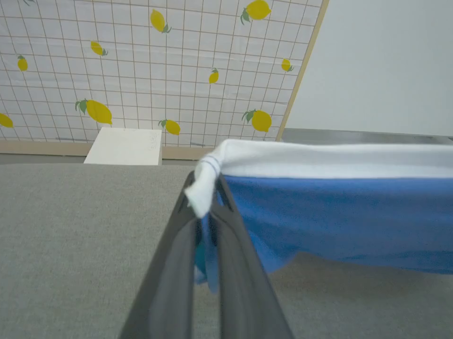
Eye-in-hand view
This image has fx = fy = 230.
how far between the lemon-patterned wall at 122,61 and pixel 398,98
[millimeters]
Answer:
about 1204 mm
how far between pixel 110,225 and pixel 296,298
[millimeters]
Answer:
about 212 mm
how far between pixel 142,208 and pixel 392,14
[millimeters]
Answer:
about 1117 mm
